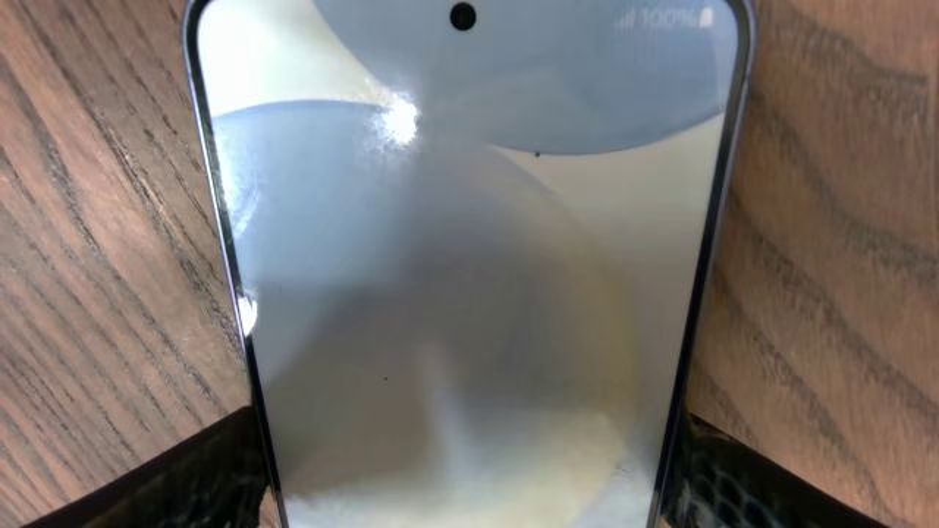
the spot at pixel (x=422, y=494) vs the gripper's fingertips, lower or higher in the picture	Lower.
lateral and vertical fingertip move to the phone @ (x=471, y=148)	Right by 0.0 inches, up by 2.3 inches.
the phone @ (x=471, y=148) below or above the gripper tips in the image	Above.
